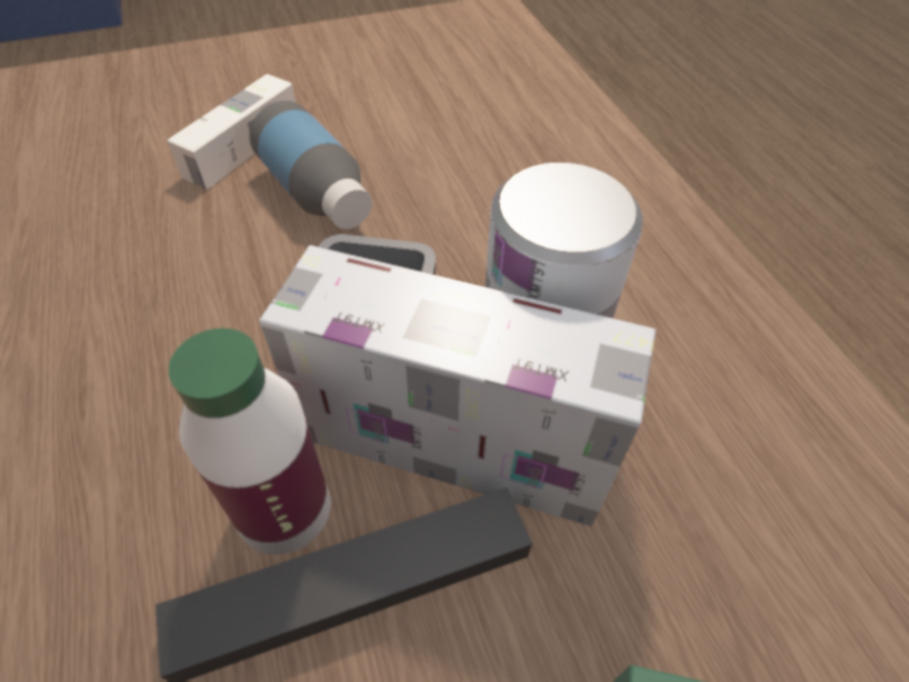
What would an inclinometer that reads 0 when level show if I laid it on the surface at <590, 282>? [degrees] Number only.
90
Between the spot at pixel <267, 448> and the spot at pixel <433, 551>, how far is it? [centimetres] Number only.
10
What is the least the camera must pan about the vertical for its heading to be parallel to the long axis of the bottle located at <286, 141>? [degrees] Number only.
37
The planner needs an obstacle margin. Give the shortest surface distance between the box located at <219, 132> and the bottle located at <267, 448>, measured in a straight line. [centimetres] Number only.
24
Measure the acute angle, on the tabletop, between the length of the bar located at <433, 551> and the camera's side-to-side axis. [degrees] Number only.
20
